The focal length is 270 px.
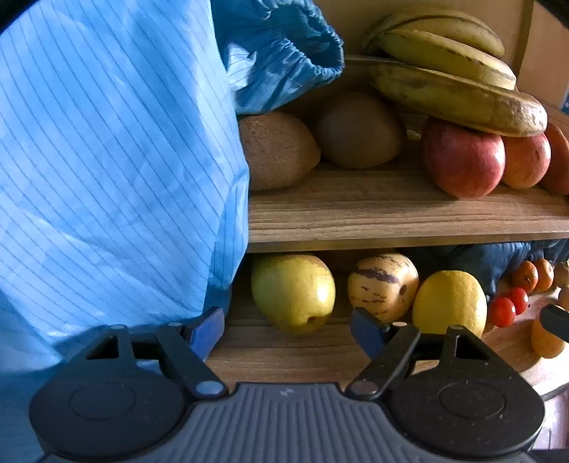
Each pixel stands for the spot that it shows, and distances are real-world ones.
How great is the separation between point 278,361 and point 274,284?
59mm

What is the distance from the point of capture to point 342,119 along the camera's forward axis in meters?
0.146

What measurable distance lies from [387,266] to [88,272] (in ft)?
0.533

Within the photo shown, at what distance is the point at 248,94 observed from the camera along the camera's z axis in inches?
4.86

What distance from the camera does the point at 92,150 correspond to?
74mm

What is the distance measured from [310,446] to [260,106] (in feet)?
0.487

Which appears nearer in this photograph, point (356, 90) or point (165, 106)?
point (165, 106)

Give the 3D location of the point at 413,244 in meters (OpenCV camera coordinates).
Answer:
(0.078, 0.000, 0.151)

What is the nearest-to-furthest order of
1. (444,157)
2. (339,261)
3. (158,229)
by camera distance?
(158,229)
(444,157)
(339,261)

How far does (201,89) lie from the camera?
8.8 cm

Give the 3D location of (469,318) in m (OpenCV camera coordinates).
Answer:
(0.114, 0.047, 0.131)

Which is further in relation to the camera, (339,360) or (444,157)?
(339,360)

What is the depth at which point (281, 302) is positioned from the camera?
0.503ft

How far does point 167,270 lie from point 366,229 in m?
0.109

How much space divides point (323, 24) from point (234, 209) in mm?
111

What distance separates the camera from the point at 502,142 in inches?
4.77

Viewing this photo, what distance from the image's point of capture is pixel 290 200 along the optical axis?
16.3 centimetres

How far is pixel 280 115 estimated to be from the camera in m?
0.145

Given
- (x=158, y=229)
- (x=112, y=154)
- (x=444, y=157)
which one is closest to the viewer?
(x=112, y=154)

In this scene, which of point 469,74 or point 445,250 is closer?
point 469,74

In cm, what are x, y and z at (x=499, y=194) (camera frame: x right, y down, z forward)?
(16.9, -3.9, 15.7)

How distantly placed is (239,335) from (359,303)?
0.290 feet

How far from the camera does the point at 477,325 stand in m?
0.131
